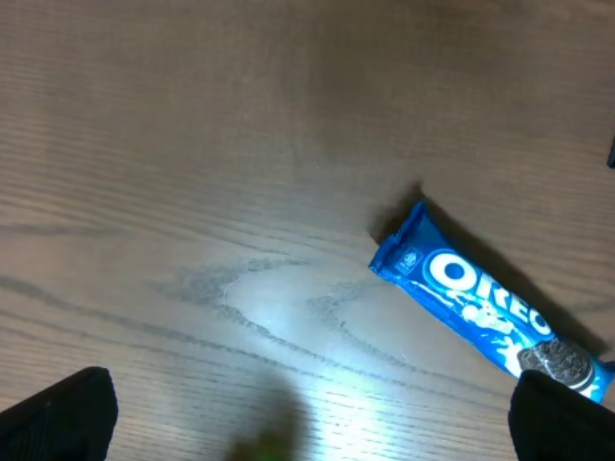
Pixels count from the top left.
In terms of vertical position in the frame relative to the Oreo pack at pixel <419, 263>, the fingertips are further down.
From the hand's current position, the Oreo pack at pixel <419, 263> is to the right.
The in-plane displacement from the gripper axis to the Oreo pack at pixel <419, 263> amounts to 0.07 meters to the right and 0.06 meters down.
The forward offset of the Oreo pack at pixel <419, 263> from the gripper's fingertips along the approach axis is 0.16 meters.
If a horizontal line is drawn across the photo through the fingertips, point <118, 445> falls below it.
